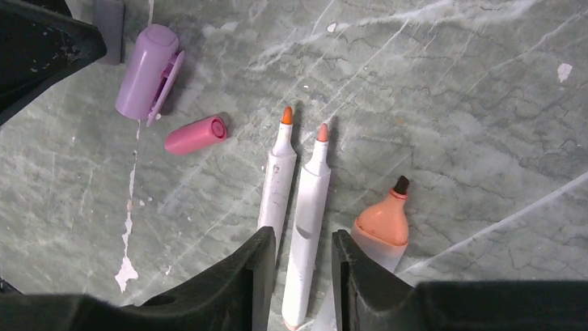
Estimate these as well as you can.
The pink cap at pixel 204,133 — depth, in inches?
about 6.3 inches

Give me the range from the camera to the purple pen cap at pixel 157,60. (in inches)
about 5.7 inches

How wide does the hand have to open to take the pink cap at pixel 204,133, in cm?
about 1.2 centimeters

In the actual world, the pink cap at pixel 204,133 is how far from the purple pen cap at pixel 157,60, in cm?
about 3.5 centimeters

